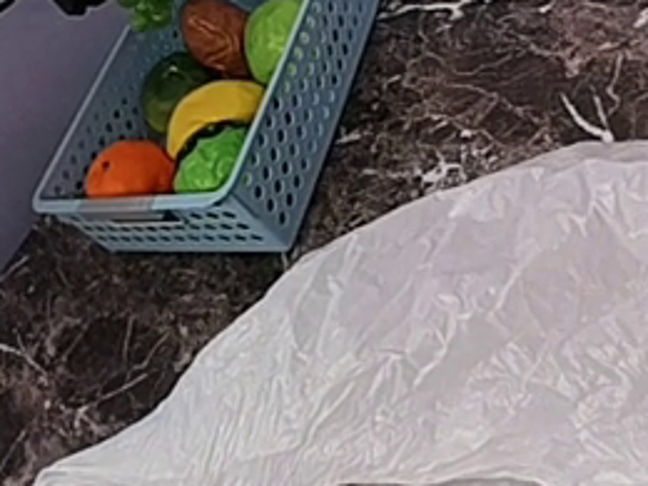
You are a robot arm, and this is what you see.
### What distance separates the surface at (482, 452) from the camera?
Roughly 296 mm.

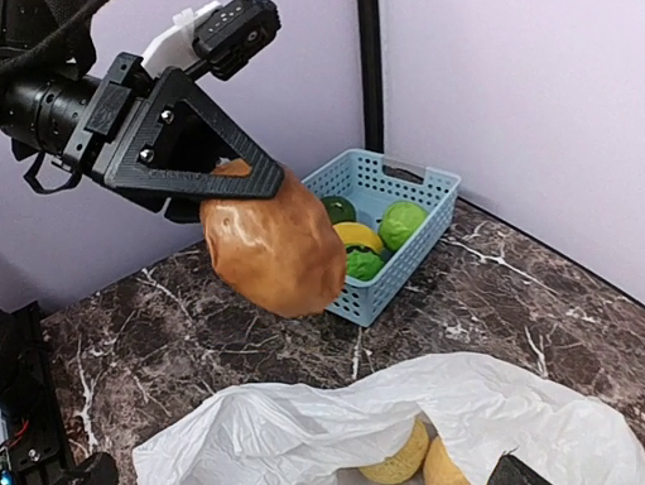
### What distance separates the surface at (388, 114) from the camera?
Roughly 852 mm.

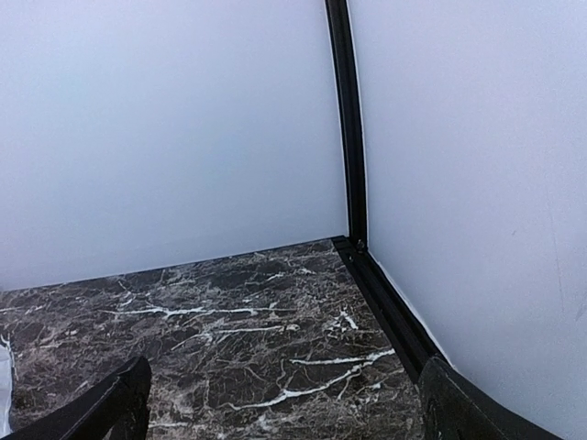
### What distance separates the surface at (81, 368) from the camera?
Roughly 330 mm.

